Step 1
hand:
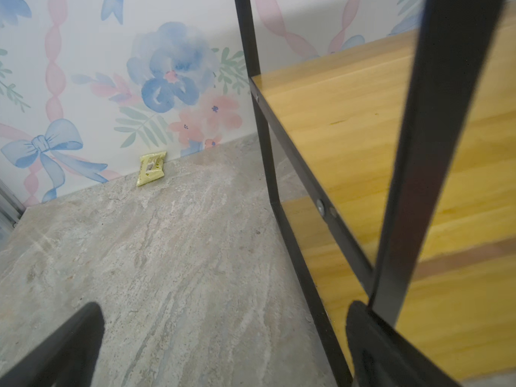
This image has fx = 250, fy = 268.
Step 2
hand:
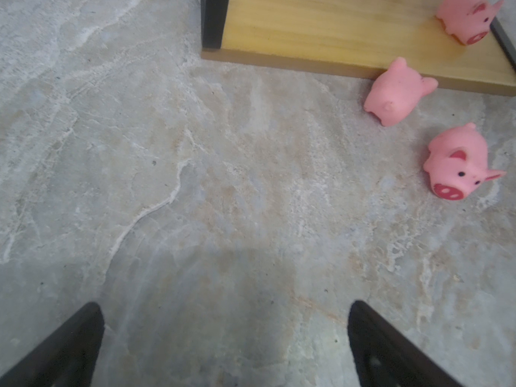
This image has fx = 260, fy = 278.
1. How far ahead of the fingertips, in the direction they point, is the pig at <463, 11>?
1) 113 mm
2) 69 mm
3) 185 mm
3) 185 mm
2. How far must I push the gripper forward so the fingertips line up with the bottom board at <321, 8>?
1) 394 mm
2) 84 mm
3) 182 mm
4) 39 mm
3) 182 mm
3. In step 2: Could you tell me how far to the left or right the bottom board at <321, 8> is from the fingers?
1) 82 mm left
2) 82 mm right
2) 82 mm right
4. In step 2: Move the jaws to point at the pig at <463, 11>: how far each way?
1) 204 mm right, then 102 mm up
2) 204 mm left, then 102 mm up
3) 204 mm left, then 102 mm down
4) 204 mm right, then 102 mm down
1) 204 mm right, then 102 mm up
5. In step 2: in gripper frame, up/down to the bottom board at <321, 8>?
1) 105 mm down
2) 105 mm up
2) 105 mm up
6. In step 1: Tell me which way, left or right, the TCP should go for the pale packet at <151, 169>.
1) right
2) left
2) left
